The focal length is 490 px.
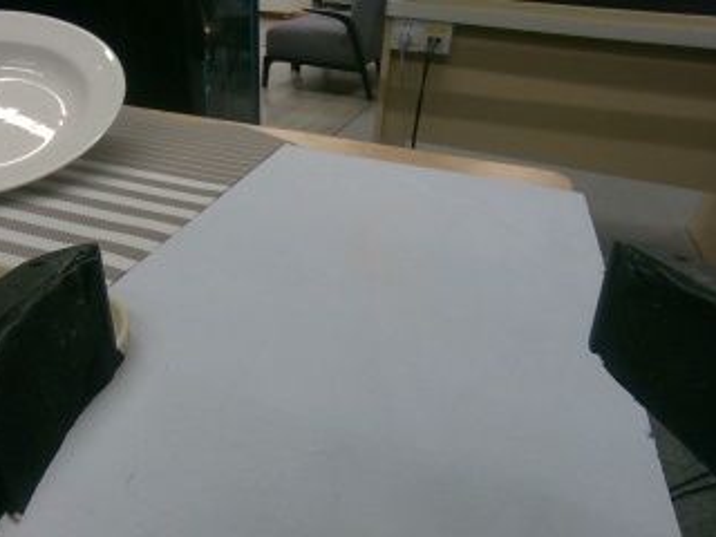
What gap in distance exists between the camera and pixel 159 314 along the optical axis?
0.775ft

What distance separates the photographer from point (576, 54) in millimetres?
1358

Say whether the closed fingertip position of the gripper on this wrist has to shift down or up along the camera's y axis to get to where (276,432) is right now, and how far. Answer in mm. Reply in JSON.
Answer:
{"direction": "down", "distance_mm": 55}

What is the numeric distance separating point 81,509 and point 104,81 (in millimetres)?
357

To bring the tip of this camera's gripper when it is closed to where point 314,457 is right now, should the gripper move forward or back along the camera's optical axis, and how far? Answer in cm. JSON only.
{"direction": "forward", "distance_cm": 6.6}

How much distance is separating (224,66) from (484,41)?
3.054ft

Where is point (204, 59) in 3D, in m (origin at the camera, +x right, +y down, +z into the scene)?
(-0.513, -0.700, 1.581)

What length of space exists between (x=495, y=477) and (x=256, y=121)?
2253 mm

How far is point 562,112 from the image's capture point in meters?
1.438

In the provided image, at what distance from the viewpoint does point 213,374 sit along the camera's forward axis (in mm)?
207

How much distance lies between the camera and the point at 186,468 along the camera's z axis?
6.63 inches

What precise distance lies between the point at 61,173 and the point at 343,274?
251 mm

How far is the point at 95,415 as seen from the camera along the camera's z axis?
0.597ft

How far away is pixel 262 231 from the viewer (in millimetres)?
314

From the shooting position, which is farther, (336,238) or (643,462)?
(336,238)

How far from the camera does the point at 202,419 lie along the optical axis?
18.7cm

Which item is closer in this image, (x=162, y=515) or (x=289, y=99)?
(x=162, y=515)

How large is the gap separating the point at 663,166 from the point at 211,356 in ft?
5.157

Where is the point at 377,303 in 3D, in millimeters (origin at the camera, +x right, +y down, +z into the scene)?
(10, 18, 261)

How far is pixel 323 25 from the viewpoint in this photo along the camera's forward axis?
3178mm

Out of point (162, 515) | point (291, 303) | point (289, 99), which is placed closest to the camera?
point (162, 515)

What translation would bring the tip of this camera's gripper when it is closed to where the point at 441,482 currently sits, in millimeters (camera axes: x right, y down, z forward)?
(31, 68, 64)

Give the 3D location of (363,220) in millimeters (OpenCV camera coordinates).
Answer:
(3, -33, 339)

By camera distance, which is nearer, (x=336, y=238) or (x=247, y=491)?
(x=247, y=491)

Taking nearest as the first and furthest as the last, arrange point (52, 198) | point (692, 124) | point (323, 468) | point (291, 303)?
1. point (323, 468)
2. point (291, 303)
3. point (52, 198)
4. point (692, 124)

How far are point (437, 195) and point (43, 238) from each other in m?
0.276

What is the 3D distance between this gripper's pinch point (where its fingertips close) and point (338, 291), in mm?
154
